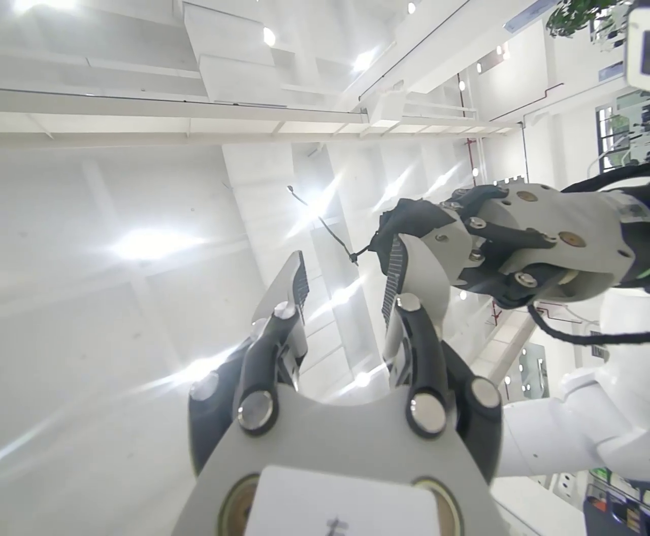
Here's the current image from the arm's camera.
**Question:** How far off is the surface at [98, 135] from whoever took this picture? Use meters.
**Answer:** ~3.31 m

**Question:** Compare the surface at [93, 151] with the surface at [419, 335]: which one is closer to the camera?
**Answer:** The surface at [419, 335]

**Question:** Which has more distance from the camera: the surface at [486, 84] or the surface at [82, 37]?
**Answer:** The surface at [486, 84]

